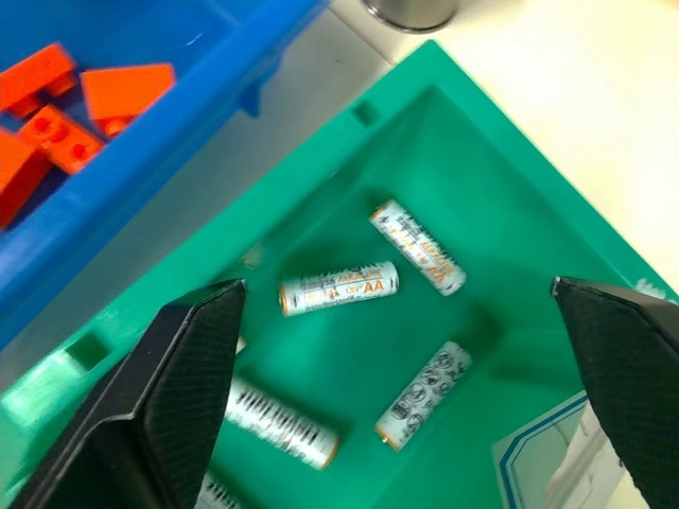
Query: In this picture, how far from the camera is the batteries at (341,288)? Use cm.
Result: Maybe 18.9 centimetres.
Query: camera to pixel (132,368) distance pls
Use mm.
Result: 62 millimetres, roughly.
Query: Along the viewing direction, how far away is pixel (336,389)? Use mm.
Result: I'd estimate 190 millimetres.
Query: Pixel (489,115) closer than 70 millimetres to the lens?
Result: Nope.
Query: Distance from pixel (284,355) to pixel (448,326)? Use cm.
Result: It comes to 8.3 centimetres.
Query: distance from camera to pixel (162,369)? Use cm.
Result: Estimated at 6.1 centimetres.
